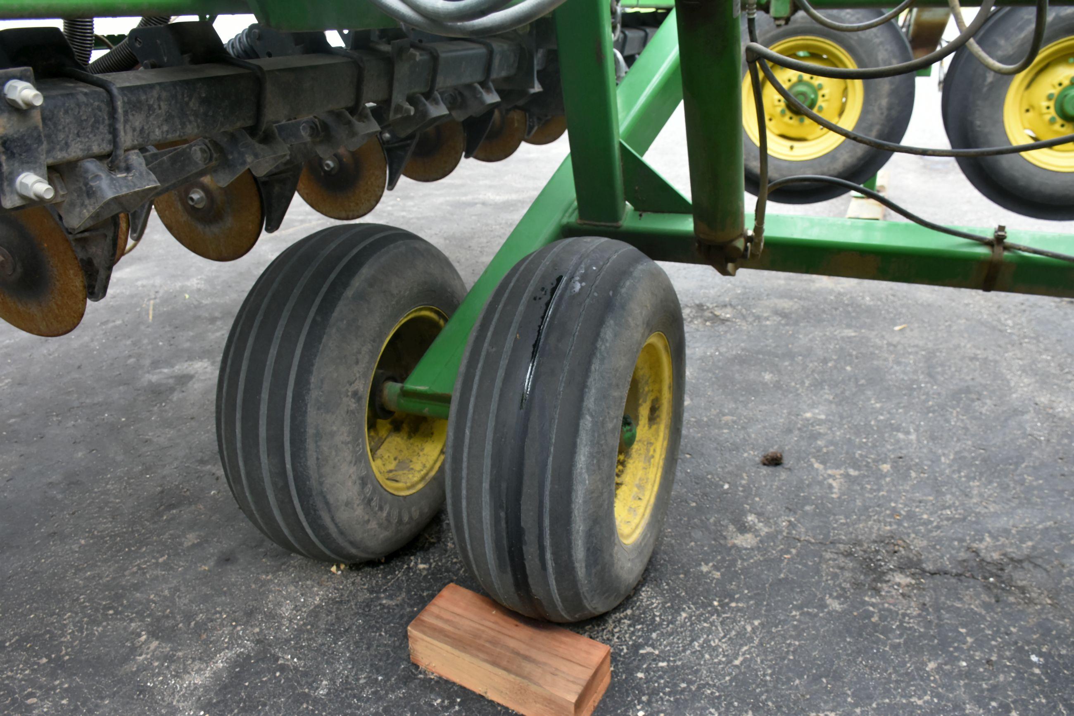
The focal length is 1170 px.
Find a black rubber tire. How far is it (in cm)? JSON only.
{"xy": [557, 428], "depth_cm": 208.9}
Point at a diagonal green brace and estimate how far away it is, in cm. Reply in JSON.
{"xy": [549, 217], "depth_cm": 279.9}
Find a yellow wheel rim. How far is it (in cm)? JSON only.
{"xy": [643, 438], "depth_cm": 258.3}
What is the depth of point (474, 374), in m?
2.169
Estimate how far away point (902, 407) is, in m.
3.257
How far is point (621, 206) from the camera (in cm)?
273.3
